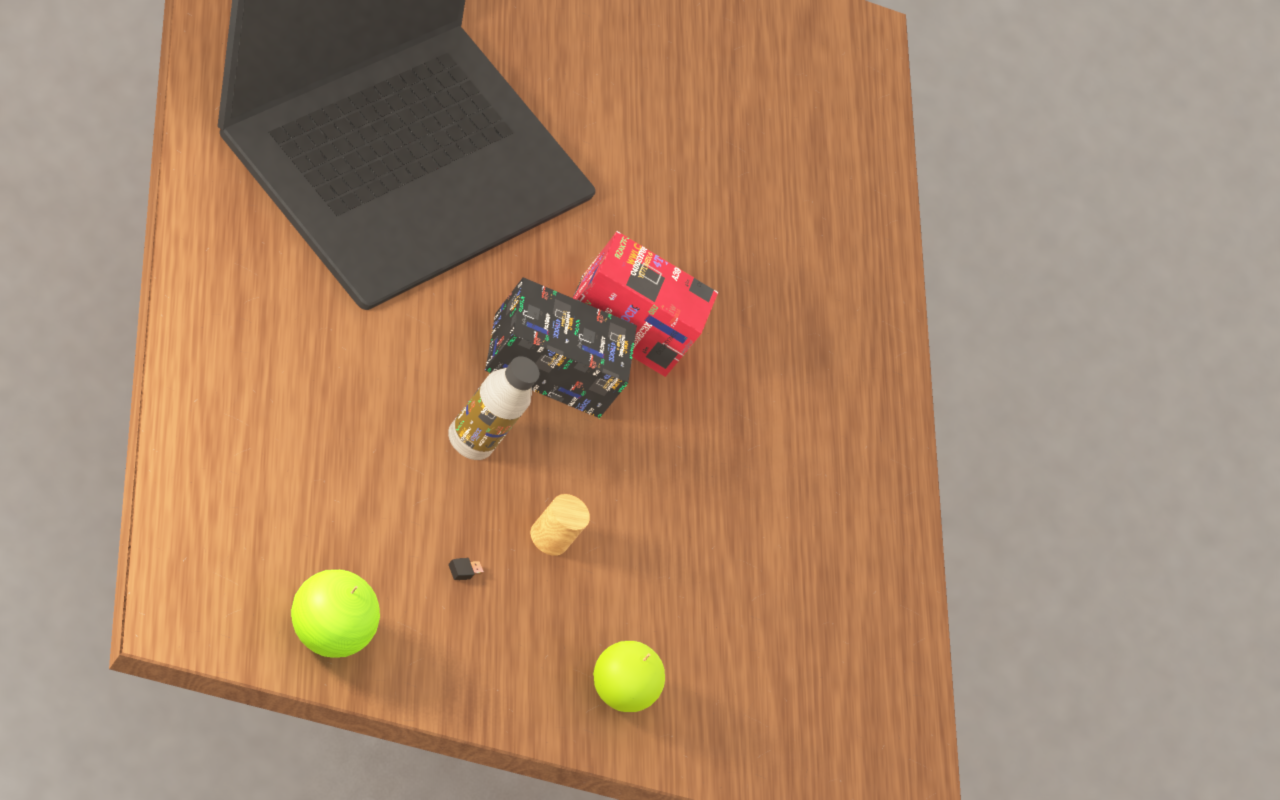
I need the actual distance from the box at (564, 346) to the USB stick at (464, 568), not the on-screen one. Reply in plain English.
Estimated: 0.9ft.

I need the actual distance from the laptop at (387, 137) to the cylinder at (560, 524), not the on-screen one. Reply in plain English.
Estimated: 1.6ft.

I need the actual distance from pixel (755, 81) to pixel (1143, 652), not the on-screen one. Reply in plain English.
Estimated: 3.6ft.

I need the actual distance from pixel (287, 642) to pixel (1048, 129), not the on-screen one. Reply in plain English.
Estimated: 7.2ft.

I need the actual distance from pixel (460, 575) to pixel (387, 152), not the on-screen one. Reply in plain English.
Estimated: 1.6ft.

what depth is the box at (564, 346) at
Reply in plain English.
It's about 12.7ft away.

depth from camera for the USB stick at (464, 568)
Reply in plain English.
It's 12.3ft away.

